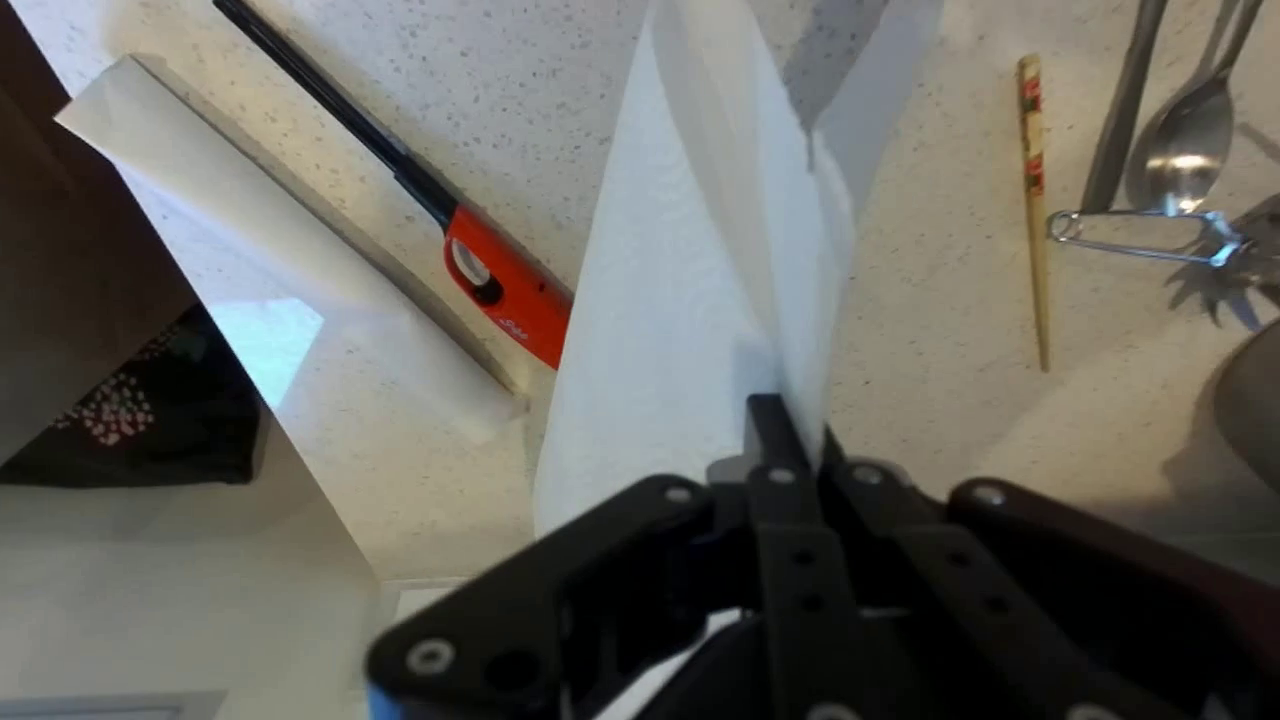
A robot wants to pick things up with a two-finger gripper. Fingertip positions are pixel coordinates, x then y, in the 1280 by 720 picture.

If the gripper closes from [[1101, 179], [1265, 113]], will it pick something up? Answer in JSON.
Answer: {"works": true}

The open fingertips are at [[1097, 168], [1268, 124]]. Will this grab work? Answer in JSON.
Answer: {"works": true}

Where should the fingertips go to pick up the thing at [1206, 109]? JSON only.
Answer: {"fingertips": [[1125, 158], [1233, 146]]}

